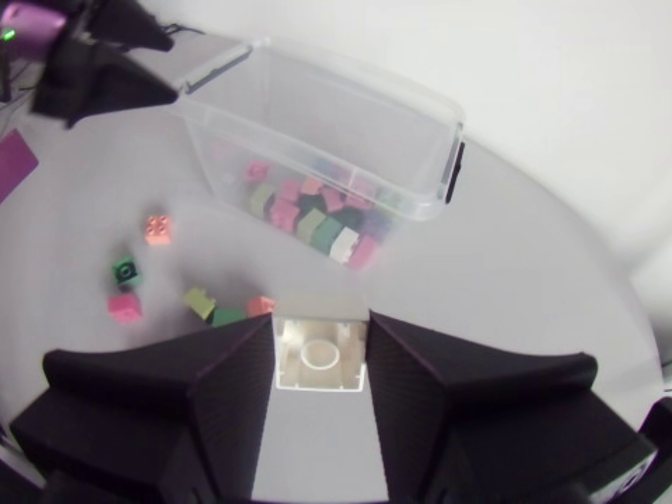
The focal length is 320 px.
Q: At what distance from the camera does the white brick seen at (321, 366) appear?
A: 9.9 centimeters
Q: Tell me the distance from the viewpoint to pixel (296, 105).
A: 40.2 centimeters
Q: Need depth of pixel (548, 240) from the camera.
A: 48.6 centimeters
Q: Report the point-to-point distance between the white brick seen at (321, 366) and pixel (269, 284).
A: 27.5 centimeters
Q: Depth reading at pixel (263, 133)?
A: 24.0 centimeters
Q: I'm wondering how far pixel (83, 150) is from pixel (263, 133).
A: 44.1 centimeters
